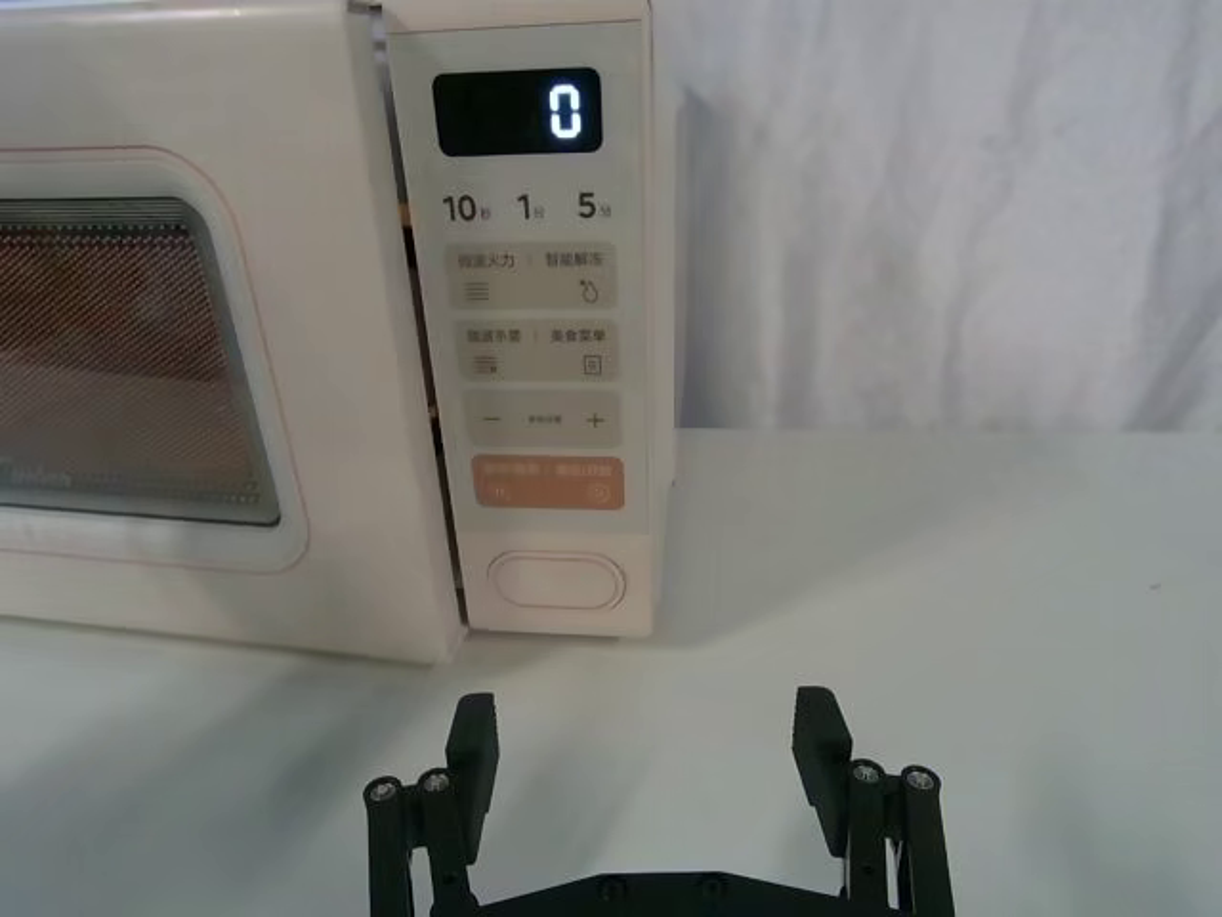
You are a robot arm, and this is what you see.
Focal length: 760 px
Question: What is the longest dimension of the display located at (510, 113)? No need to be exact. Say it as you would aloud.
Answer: Five centimetres

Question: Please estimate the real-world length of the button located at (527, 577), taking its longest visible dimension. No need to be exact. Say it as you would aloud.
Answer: Six centimetres

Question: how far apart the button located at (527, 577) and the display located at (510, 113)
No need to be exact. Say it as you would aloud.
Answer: Seventeen centimetres

